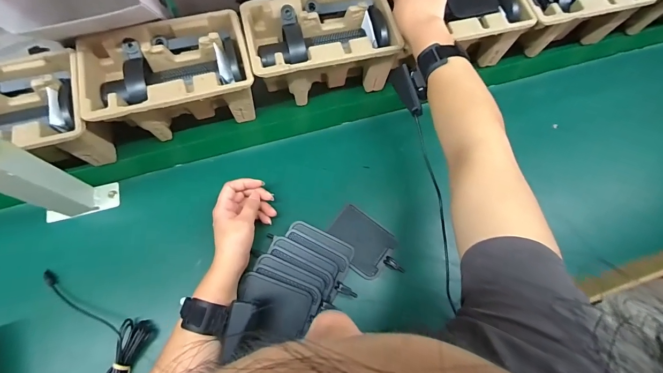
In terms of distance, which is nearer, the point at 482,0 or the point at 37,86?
the point at 37,86

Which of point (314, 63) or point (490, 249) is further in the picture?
point (314, 63)

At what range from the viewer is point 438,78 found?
0.40 meters

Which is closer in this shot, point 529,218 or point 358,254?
point 529,218

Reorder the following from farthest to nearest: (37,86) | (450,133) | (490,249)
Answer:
1. (37,86)
2. (450,133)
3. (490,249)

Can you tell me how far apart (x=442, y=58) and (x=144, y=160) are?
1.540 feet

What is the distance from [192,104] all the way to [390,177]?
334 millimetres

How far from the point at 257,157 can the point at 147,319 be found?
26.8 cm

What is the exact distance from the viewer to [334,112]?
578 mm

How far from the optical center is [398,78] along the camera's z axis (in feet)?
1.49

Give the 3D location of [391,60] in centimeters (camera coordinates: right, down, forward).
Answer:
(9.6, -20.2, 51.4)

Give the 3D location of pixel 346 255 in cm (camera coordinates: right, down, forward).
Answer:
(2.2, 9.7, 45.3)

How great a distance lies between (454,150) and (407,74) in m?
0.14

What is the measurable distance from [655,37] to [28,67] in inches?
45.22

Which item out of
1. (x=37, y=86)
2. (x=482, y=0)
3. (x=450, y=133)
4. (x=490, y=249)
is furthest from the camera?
(x=482, y=0)

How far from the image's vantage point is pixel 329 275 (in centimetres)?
43.8

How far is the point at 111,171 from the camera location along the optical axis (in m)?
0.50

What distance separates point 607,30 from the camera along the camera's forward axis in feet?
1.96

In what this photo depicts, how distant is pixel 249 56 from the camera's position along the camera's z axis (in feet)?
1.51

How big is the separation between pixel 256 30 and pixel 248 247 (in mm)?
349

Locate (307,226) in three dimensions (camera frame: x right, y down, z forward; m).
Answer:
(-0.034, 0.058, 0.461)

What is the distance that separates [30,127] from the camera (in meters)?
0.40

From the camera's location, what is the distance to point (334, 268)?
17.42 inches
